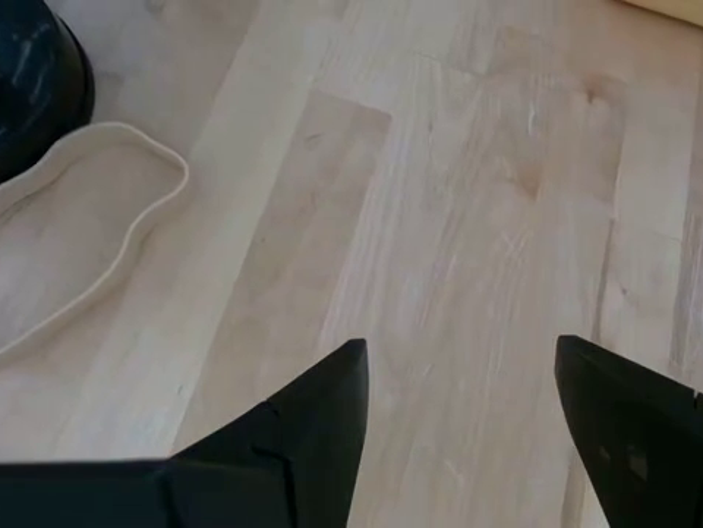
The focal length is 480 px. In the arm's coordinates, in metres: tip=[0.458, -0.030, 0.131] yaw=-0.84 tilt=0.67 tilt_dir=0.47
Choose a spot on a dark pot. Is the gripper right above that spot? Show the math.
Dark pot: pixel (2, 81)
Spot straight below the gripper: (382, 384)
Gap right in the image ≈ -0.181 m
Gap up in the image ≈ 0.130 m
Image right, in the arm's axes = (cos(yaw), sin(yaw)) = (cos(-0.84), sin(-0.84)) = (0.667, -0.745)
Image up, in the arm's axes = (-sin(yaw), cos(yaw)) = (0.745, 0.667)
Move = gap right × image right + gap up × image up = -0.181 × (0.667, -0.745) + 0.130 × (0.745, 0.667) = (-0.024, 0.222) m
New position = tip + move = (0.458, -0.030) + (-0.024, 0.222) = (0.434, 0.192) m
Length of the move = √((-0.024)² + 0.222²) = 0.223 m
Lined up (within 0.02 m)? 0.223 ≥ 0.02, so no
